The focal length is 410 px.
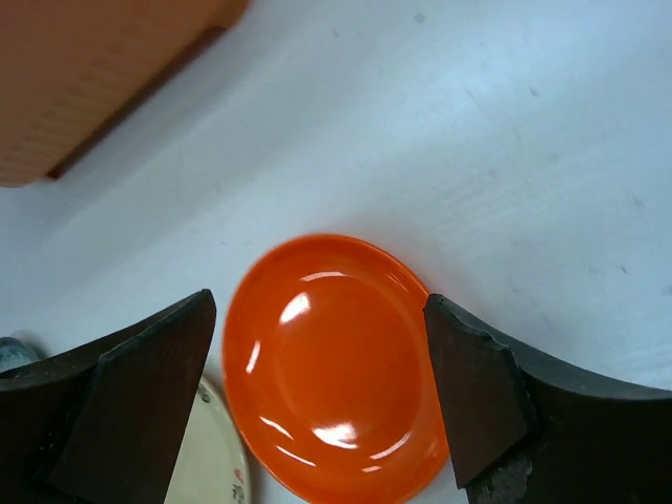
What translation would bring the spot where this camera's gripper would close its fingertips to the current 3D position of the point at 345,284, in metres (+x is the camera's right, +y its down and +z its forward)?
(0.012, -0.002, 0.082)

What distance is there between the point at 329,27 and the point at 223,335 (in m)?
0.199

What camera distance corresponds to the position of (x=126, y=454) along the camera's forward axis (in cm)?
8.7

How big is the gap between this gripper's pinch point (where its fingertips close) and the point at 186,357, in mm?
49

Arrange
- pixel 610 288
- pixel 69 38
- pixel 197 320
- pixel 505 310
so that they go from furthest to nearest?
1. pixel 69 38
2. pixel 505 310
3. pixel 610 288
4. pixel 197 320

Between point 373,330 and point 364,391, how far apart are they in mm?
34

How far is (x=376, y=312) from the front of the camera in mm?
222

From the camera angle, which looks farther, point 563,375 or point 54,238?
point 54,238

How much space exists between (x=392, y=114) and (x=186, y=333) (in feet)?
0.531

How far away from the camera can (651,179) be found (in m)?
0.167

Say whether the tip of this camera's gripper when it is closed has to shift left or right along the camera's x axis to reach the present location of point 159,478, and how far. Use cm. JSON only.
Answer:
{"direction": "left", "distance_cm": 3.9}

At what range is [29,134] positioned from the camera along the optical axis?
30.5 centimetres

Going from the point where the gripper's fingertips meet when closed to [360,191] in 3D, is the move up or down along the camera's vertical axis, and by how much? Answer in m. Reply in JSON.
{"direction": "up", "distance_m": 0.054}

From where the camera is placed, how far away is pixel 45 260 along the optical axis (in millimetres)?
405

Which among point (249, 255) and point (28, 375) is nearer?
point (28, 375)

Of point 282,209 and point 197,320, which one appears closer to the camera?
point 197,320

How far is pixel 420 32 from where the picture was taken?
0.216m

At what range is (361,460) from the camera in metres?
0.223

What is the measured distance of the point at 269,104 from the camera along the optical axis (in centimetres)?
26.6

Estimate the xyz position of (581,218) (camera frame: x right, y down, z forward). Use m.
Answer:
(0.108, -0.017, 0.180)

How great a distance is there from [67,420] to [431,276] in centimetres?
17.4

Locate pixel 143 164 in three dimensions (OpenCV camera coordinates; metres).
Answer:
(-0.156, -0.076, 0.330)

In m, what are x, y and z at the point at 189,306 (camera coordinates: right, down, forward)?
(-0.045, 0.015, 0.126)

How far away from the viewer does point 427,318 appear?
0.148m

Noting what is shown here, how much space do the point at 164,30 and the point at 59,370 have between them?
248mm

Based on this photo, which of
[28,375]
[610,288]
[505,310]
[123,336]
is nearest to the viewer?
[28,375]

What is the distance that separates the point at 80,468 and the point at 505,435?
0.080 m
